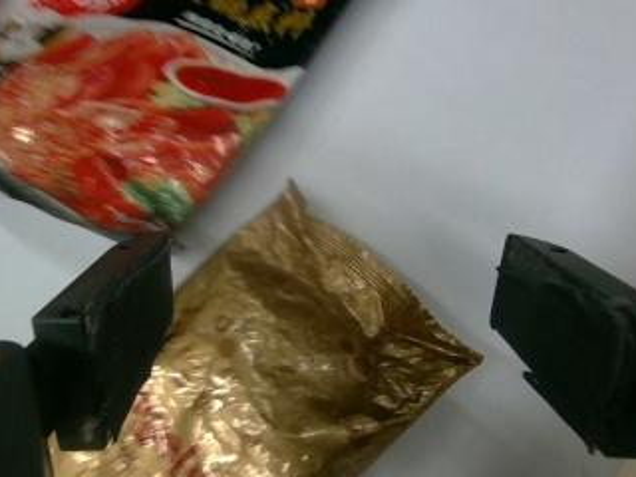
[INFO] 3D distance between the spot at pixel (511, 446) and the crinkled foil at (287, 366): 8 centimetres
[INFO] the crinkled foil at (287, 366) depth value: 14 centimetres
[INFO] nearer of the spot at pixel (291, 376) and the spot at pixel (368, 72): The spot at pixel (291, 376)
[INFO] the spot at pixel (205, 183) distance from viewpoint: 16 centimetres
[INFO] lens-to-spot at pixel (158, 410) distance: 13 centimetres
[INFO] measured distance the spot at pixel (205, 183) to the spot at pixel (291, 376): 8 centimetres
